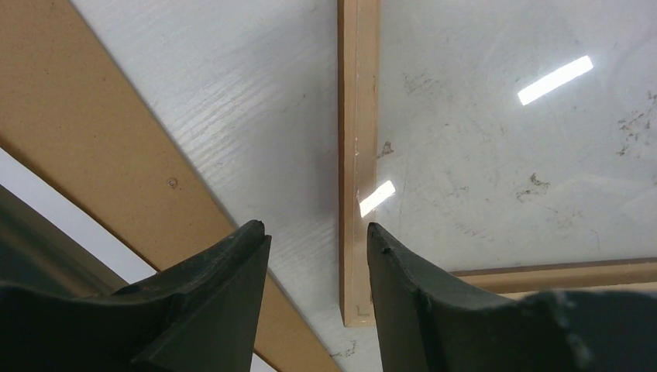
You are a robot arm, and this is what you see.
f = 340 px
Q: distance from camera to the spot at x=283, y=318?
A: 0.204 m
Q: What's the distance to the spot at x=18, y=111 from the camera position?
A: 0.156 m
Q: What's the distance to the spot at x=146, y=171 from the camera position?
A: 0.170 m
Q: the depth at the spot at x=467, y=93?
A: 0.179 m
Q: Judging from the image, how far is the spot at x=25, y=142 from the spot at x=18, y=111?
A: 0.015 m
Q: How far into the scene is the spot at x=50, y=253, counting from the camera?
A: 0.175 m
